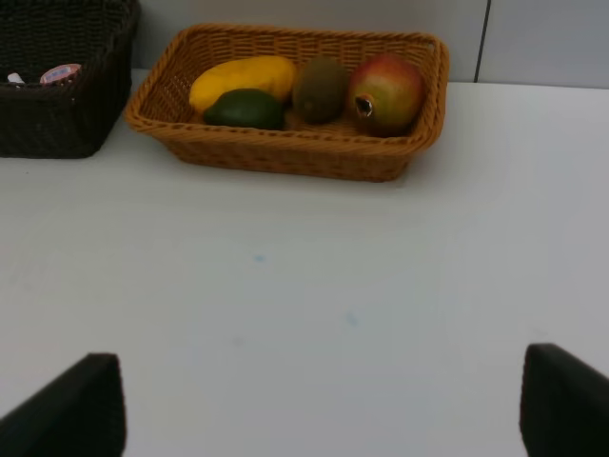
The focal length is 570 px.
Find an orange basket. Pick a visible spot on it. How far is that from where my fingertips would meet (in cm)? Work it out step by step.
Where the fingertips would meet: pixel (324, 379), depth ~ 12.0 cm
Orange basket: pixel (284, 158), depth ~ 54.7 cm
Forward = object depth - fingertip depth = 54.7 - 12.0 = 42.7 cm
Right of the fingertips ~ -2.1 cm
Down from the fingertips ~ -10.1 cm
Distance = sqrt(forward**2 + right**2 + down**2) = sqrt(42.7**2 + (-2.1)**2 + (-10.1)**2) = 43.9 cm
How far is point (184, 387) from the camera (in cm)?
42.1
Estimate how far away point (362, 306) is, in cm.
45.8
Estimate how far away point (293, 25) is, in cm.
67.2
